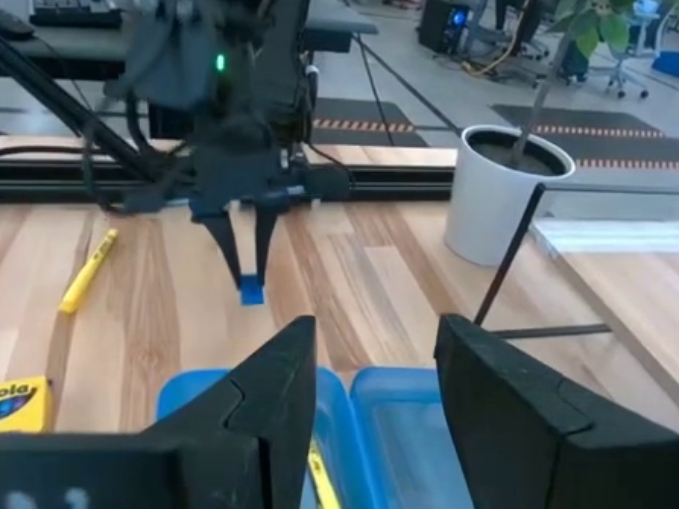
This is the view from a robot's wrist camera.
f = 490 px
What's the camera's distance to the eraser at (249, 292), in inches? 17.8in.
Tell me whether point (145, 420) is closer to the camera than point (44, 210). Yep.
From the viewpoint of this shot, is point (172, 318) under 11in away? Nope.
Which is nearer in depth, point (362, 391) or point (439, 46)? Point (362, 391).
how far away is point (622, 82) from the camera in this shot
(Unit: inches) 205.5in.
